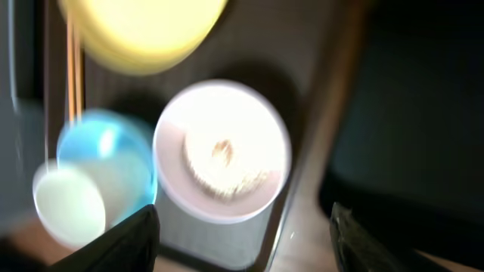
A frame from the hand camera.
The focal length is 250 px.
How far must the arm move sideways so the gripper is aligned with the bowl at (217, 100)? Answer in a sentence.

The TCP must translate sideways to align with the bowl at (217, 100), by 2.3 cm left.

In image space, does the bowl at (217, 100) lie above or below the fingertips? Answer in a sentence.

The bowl at (217, 100) appears above the fingertips in the camera image.

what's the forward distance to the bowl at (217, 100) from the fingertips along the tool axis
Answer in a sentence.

Projected onto the approach axis, the distance from the fingertips to the bowl at (217, 100) comes to 15.7 cm.

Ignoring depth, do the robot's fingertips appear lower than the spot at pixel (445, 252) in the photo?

No.

